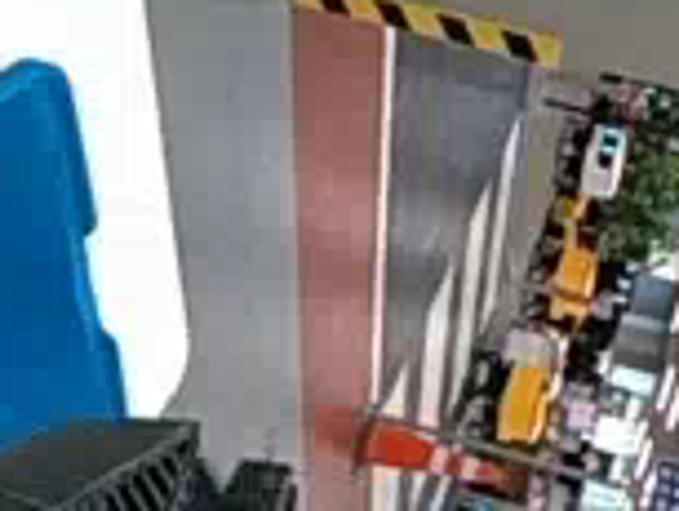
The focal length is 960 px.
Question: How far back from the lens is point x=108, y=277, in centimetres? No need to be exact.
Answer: The camera is 76 cm from point x=108, y=277.

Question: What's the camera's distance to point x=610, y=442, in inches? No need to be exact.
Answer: Its depth is about 298 in.

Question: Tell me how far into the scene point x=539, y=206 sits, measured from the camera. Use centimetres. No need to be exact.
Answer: Maybe 752 cm.

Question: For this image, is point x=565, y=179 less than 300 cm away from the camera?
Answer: nope

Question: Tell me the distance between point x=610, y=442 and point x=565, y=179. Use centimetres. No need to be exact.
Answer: Estimated: 212 cm.

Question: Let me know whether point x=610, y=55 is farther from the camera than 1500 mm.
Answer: yep

